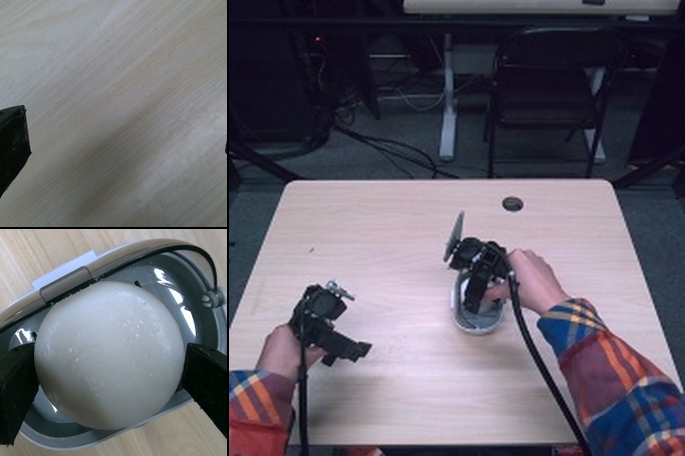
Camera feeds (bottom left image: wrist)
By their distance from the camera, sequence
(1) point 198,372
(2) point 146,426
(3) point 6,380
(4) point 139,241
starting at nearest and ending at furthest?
(3) point 6,380
(1) point 198,372
(4) point 139,241
(2) point 146,426

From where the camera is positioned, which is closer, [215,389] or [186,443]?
[215,389]

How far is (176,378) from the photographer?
0.272ft

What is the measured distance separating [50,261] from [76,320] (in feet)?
0.278

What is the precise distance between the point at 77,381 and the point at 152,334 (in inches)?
1.29

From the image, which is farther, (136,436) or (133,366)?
(136,436)

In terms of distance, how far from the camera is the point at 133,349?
0.076 m

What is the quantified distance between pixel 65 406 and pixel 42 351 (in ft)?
0.077

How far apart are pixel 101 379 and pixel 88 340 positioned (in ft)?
0.051

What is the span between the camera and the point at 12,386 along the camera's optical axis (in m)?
0.066

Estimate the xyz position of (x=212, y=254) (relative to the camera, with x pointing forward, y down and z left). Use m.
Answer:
(0.149, -0.061, -0.068)

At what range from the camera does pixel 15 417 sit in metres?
0.069

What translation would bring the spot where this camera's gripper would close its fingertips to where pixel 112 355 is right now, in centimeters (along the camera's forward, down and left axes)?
(-3.8, -0.2, -0.2)

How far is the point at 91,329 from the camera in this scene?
7.4 centimetres

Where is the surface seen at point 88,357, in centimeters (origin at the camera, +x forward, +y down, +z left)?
(7.5, 0.5, 0.9)

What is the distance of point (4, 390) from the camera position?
0.200ft

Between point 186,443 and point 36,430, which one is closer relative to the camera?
point 36,430

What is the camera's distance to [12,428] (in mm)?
67

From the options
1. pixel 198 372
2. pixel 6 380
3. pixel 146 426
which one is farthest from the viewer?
pixel 146 426

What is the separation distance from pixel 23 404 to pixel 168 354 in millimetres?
58

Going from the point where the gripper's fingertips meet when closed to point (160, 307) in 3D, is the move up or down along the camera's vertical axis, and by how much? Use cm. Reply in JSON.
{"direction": "up", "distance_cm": 1.9}

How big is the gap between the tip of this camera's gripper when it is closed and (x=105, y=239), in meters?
0.081

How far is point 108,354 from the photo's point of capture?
0.245ft

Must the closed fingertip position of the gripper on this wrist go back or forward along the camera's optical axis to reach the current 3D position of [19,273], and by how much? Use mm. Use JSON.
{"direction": "forward", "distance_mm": 25}

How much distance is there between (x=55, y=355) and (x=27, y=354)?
1.4cm

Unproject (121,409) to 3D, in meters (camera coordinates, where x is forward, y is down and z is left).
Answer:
(0.078, 0.025, -0.003)

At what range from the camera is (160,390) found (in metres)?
0.081
